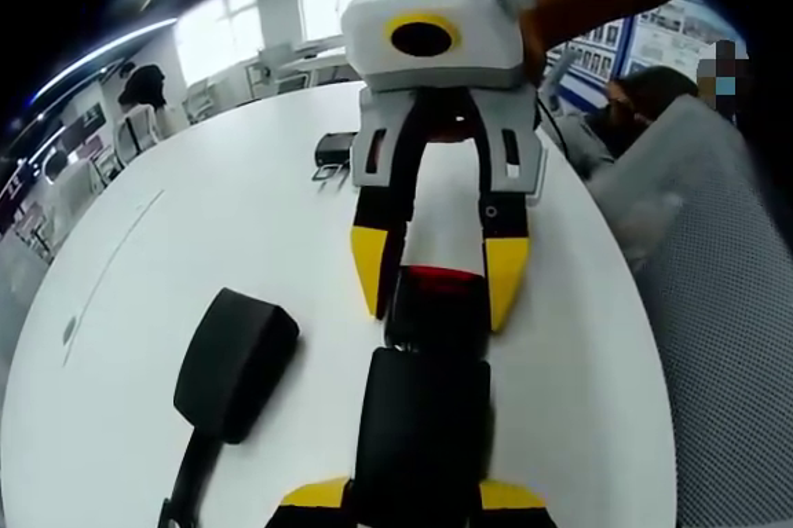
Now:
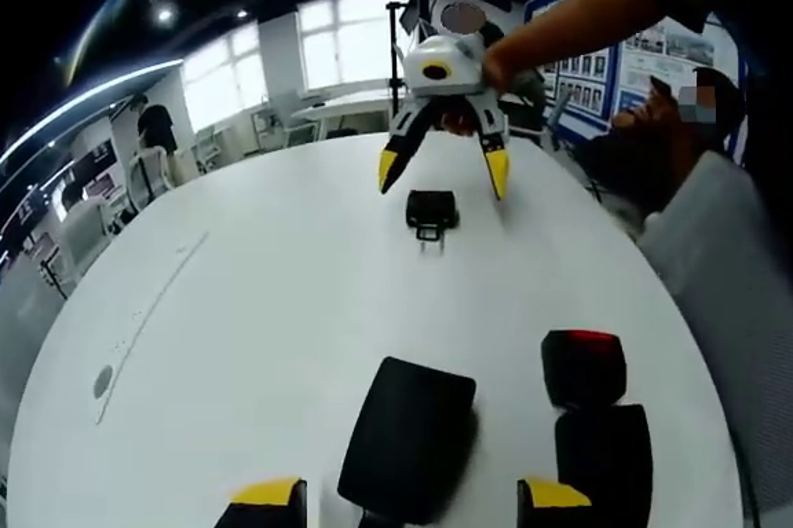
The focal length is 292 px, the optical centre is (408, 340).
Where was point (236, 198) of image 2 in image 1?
[195, 153]
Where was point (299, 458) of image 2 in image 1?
[172, 377]
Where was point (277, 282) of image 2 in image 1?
[196, 229]
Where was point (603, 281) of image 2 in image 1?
hidden
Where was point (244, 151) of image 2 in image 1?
[237, 102]
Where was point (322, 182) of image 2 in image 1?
[268, 132]
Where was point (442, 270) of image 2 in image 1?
[330, 207]
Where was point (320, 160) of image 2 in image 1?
[277, 111]
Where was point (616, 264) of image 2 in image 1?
[545, 204]
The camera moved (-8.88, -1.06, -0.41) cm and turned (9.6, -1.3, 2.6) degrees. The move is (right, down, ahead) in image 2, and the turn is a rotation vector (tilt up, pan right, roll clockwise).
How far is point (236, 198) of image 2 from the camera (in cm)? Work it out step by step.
Match in image 1: (195, 153)
Lens distortion: too large to triangulate
Depth: about 39.4 cm
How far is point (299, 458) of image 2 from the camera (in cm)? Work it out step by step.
Match in image 1: (172, 377)
Lens distortion: too large to triangulate
Depth: about 14.4 cm
